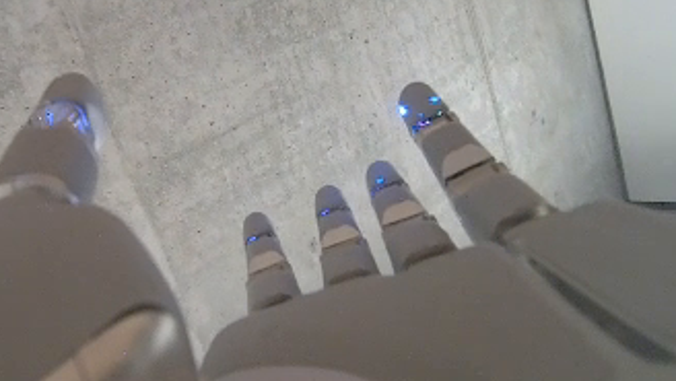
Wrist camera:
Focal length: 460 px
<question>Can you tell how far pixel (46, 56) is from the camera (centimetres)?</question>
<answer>Somewhere near 66.2 centimetres.</answer>
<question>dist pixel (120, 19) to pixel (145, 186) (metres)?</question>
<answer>Estimated: 0.285 metres.</answer>
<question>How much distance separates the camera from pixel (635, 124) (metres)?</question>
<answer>Maybe 2.177 metres.</answer>
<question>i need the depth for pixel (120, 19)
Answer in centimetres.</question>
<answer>Its depth is about 74.8 centimetres.</answer>
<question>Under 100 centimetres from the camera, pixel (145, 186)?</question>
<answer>Yes.</answer>
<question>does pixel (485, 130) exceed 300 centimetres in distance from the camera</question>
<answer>No.</answer>
